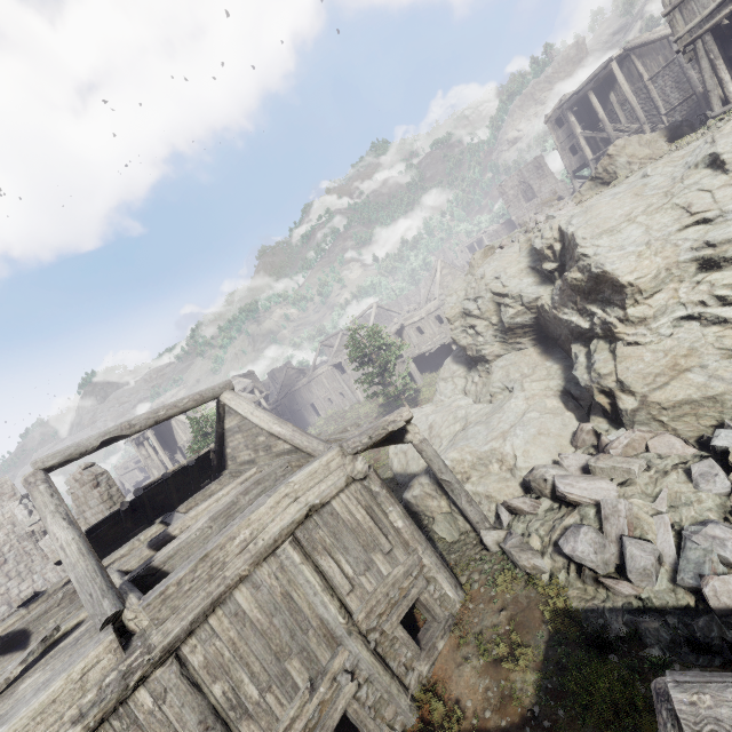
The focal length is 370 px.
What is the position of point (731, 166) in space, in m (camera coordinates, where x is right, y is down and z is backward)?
(8.17, -4.46, -8.19)

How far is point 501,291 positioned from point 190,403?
11.6 m

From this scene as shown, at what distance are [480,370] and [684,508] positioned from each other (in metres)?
10.2

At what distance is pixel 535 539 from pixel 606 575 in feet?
5.85

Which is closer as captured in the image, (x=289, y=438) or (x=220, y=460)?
(x=289, y=438)

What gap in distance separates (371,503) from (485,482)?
15.0ft

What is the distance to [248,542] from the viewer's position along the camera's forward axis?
257 inches

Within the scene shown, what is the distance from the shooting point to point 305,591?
682 centimetres

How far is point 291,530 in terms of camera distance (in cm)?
698

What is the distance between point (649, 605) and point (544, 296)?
9.13 meters

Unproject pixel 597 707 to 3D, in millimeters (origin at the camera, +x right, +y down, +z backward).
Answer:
(3401, 5014, -5375)

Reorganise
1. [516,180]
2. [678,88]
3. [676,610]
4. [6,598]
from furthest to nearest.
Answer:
[516,180], [678,88], [6,598], [676,610]

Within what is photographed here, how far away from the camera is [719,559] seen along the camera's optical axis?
233 inches

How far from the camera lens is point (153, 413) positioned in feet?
33.6

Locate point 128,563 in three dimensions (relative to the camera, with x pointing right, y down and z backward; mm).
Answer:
(-5770, 4797, -8898)

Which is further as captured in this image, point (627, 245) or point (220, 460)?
point (220, 460)

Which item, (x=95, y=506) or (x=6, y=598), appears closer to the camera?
(x=95, y=506)

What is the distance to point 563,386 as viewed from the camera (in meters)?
12.4

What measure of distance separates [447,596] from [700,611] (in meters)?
4.67

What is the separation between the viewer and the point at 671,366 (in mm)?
8453

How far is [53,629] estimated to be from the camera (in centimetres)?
617

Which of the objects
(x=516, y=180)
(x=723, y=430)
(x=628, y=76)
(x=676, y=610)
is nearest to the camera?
(x=676, y=610)

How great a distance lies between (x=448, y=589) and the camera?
864 centimetres
